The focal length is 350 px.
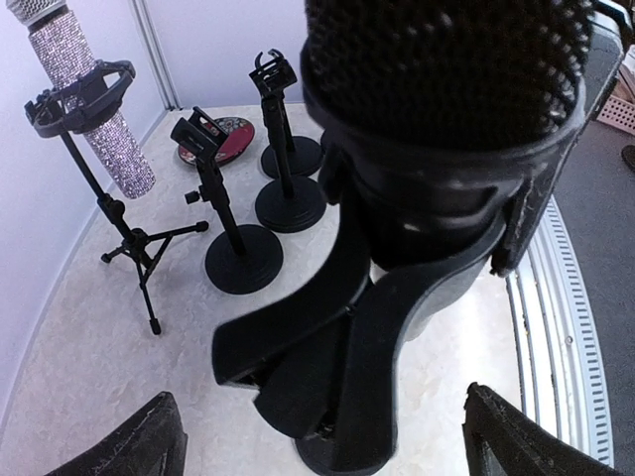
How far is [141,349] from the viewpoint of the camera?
0.413 metres

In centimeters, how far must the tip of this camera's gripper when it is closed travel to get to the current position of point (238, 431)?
31.4

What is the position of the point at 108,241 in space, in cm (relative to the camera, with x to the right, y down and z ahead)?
(-36.8, 0.5, 53.9)

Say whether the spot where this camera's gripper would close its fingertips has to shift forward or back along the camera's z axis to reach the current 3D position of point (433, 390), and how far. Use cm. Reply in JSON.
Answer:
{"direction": "forward", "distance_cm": 26.3}

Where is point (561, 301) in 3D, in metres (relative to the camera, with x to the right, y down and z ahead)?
(0.334, 0.087, 0.399)

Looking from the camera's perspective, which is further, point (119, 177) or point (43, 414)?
point (43, 414)

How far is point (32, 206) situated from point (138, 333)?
0.294m

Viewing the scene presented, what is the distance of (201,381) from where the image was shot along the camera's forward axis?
38.4cm

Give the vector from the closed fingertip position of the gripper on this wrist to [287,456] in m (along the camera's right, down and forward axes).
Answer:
(-0.035, 0.182, 0.231)

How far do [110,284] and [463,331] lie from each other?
0.515 m

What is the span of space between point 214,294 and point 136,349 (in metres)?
0.136

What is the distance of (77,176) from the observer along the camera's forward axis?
1.812 feet

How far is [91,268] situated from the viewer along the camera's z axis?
0.505 metres

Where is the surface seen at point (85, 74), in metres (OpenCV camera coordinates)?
(-0.179, -0.126, 0.208)

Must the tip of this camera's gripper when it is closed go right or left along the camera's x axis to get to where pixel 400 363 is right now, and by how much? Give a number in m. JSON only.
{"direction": "right", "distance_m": 0.093}

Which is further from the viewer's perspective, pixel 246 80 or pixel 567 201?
pixel 246 80

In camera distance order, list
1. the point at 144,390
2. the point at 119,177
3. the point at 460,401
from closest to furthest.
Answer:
1. the point at 119,177
2. the point at 460,401
3. the point at 144,390

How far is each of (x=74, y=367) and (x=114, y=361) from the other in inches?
2.94

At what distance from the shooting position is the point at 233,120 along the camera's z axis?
2.307 feet

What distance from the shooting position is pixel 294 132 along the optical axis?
67.6 cm

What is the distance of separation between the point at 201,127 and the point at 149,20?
2.042 feet

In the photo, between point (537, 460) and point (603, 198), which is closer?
point (537, 460)

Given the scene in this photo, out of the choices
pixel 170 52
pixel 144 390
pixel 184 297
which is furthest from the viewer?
pixel 170 52

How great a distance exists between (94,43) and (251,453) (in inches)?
30.19

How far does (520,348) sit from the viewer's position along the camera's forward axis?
0.372 metres

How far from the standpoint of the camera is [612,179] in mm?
531

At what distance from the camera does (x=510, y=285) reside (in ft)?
1.408
